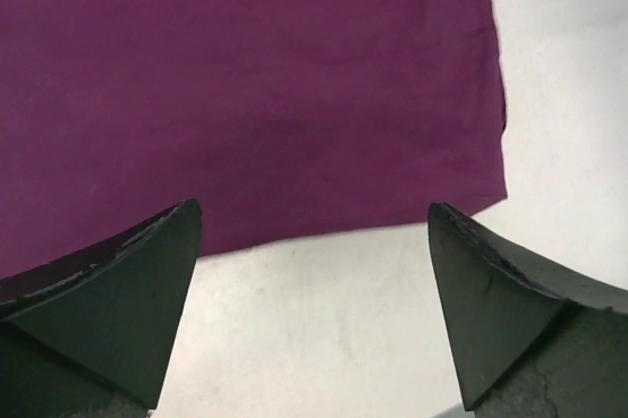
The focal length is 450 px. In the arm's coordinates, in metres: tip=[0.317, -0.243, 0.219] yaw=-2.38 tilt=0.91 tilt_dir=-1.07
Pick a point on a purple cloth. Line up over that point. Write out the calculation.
Purple cloth: at (271, 52)
Where the gripper would land: (245, 174)
Gap right in the image ≈ 0.018 m
Gap up in the image ≈ 0.090 m
Image right, in the arm's axes = (cos(yaw), sin(yaw)) = (cos(-2.38), sin(-2.38)) = (-0.724, -0.690)
Image up, in the arm's axes = (-sin(yaw), cos(yaw)) = (0.690, -0.724)
Move = gap right * image right + gap up * image up = 0.018 * (-0.724, -0.690) + 0.090 * (0.690, -0.724) = (0.049, -0.078) m
Target = tip + move = (0.317, -0.243) + (0.049, -0.078) = (0.366, -0.321) m
Length of the move = sqrt(0.049^2 + (-0.078)^2) = 0.092 m
Lined up before moving (within 0.02 m)? 0.092 >= 0.02, so no
